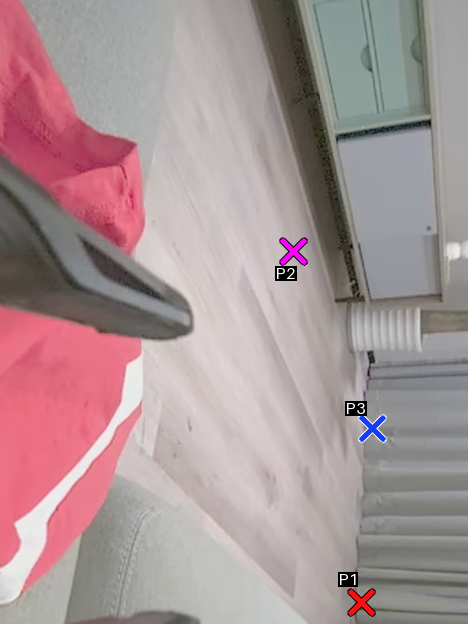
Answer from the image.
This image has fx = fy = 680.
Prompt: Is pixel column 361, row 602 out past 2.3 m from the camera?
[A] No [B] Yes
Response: B

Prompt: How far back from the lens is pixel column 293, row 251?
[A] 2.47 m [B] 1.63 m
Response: A

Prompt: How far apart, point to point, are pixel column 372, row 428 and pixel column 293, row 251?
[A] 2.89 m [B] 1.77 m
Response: B

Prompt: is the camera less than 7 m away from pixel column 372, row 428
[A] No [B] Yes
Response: B

